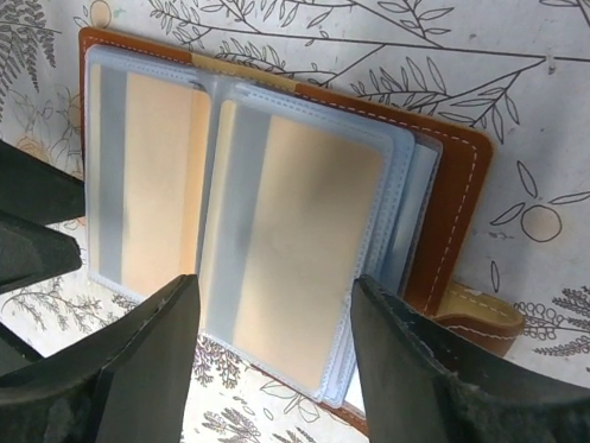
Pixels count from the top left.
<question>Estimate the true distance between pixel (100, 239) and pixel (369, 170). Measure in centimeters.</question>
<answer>12.5 cm.</answer>
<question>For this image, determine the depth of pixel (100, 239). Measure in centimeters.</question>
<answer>21.0 cm.</answer>
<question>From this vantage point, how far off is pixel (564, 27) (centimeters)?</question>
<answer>11.5 cm.</answer>
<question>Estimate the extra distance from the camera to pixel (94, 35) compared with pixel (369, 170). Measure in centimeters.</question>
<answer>6.2 cm.</answer>
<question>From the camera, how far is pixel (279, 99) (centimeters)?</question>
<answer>14.9 cm.</answer>
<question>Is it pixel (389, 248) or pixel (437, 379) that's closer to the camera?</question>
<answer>Pixel (437, 379).</answer>
